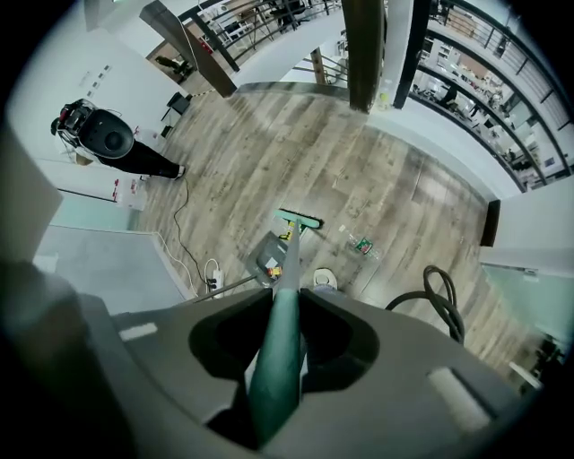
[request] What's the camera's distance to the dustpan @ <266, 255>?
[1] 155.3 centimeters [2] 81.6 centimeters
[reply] 2
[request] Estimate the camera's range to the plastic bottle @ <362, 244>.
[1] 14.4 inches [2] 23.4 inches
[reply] 2
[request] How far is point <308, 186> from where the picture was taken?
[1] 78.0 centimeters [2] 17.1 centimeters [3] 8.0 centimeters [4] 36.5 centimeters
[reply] 1
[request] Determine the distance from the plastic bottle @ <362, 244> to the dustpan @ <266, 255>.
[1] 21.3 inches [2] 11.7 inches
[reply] 1
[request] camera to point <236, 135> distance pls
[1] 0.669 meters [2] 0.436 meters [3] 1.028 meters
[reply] 3
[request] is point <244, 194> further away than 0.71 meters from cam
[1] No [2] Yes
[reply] 2
